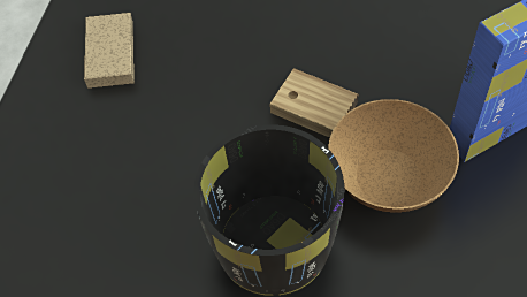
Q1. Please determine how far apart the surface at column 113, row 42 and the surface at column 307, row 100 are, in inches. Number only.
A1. 7.2

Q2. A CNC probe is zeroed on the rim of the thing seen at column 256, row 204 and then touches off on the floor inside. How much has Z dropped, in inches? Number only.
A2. 3.2

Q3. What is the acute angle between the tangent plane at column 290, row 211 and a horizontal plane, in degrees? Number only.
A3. 0

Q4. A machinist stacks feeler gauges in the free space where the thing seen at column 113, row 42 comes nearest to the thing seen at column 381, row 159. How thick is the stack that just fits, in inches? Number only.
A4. 7.4

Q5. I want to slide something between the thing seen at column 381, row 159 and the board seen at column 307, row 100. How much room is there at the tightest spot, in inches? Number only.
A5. 0.6

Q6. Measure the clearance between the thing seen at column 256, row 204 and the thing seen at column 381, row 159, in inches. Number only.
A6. 0.4

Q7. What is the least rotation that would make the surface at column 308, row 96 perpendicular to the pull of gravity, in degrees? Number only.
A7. 0

